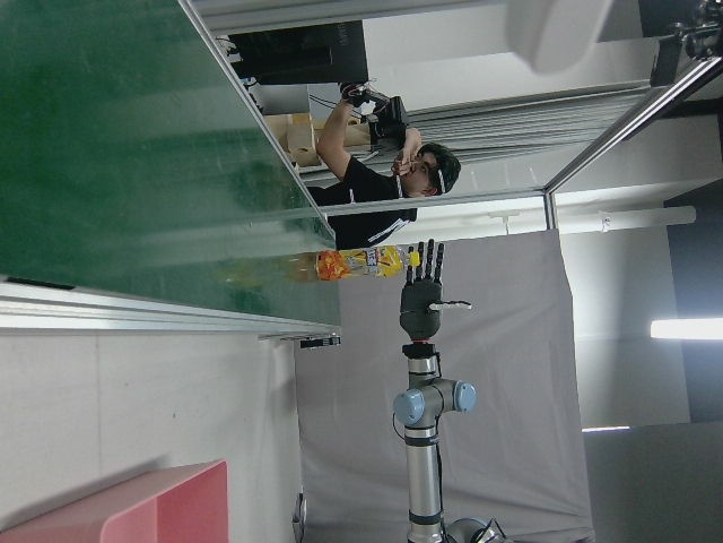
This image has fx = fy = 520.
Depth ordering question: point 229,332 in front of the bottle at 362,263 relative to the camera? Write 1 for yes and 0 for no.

1

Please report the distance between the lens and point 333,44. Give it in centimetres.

Around 126.8 cm.

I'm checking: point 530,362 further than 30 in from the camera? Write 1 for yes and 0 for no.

1

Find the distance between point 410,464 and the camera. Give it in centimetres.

Looks like 126.0 cm.

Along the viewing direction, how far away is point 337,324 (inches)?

The camera is 56.2 in from point 337,324.

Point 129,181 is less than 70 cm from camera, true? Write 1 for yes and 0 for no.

1

